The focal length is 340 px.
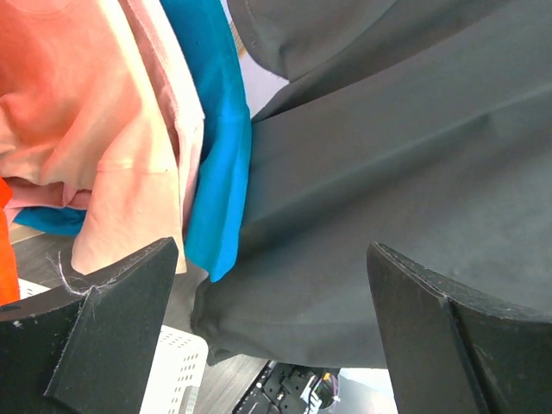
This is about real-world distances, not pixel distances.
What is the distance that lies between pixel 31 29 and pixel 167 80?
0.376 feet

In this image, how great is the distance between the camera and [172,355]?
0.538m

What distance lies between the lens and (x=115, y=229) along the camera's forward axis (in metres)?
0.344

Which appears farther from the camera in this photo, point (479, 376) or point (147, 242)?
point (147, 242)

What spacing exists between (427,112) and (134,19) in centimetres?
22.9

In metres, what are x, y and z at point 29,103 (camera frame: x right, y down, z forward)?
(-0.239, -0.102, 0.325)

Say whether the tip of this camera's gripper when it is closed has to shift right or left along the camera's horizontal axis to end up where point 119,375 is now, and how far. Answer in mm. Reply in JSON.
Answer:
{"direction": "left", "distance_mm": 43}

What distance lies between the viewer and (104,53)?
0.762 ft

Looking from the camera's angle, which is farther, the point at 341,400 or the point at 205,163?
the point at 341,400

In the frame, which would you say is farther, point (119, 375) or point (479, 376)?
point (119, 375)

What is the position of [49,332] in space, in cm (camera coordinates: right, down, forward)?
(-4.5, 2.4, 6.6)

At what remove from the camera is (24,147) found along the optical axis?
0.376 meters

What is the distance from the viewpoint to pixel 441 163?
277mm

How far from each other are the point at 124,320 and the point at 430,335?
8.6 cm

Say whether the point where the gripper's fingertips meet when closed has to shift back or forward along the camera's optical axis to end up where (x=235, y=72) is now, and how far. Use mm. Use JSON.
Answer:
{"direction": "forward", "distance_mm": 121}

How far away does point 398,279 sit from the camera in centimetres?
11.2

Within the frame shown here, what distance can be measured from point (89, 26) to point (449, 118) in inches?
10.52

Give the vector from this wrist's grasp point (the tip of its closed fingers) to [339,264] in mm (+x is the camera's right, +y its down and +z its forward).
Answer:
(62, 36, 171)

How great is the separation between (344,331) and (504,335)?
1.001 feet

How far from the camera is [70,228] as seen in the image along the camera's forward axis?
1.666 ft

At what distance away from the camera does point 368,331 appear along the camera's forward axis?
34.0cm

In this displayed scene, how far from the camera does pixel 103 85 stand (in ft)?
0.810

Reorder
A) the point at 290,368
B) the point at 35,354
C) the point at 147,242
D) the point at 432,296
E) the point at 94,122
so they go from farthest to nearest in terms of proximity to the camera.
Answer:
1. the point at 290,368
2. the point at 147,242
3. the point at 94,122
4. the point at 432,296
5. the point at 35,354

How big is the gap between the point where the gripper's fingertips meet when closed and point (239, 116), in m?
0.167

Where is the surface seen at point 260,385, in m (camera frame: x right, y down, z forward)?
(-0.029, 0.316, 0.601)

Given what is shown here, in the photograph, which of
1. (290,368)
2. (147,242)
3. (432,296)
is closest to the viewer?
(432,296)
